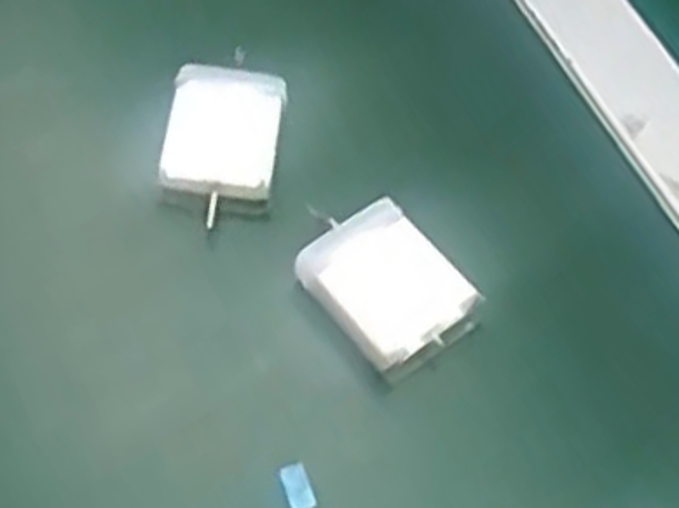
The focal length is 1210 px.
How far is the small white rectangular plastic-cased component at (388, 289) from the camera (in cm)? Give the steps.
Edge pixels: (331, 224), (441, 349)
Physical span ≈ 5.6 cm
Span in the image = sqrt((441 - 331)^2 + (349 - 224)^2) = 167 px
Depth = focal length * physical span / span in the image = 1210 * 5.6 / 167 = 40.6 cm
